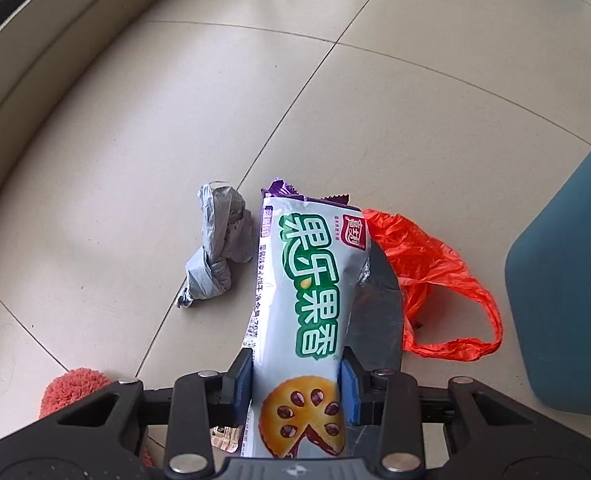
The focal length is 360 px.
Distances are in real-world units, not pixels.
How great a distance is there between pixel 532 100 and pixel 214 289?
1.706 ft

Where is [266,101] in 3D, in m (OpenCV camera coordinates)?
(-0.039, -0.192, 0.471)

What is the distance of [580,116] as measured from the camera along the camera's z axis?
1.357ft

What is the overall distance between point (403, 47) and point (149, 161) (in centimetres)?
41.6

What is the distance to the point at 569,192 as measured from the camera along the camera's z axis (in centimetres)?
19.8

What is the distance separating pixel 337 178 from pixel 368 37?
0.277 meters

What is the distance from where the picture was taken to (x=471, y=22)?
505 millimetres

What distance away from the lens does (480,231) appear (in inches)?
14.49

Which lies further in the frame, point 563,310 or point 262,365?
point 563,310

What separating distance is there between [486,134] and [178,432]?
480 millimetres

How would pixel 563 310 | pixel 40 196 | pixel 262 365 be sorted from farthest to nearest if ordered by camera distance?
pixel 40 196 → pixel 563 310 → pixel 262 365

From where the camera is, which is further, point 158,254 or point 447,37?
point 447,37

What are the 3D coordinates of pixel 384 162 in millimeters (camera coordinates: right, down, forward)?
(106, -93, 413)

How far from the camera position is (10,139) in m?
0.491

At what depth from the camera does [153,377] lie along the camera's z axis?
1.166ft

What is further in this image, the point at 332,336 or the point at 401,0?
the point at 401,0

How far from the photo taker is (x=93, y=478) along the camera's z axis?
0.046m

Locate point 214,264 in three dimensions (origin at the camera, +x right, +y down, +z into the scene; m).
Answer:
(-0.083, 0.025, 0.362)

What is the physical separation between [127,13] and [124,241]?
0.548 metres

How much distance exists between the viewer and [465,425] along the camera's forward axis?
0.224 ft

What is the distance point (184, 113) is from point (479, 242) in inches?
16.77

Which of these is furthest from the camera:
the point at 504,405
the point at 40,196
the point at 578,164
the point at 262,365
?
the point at 40,196

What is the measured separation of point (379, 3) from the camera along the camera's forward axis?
54.0cm
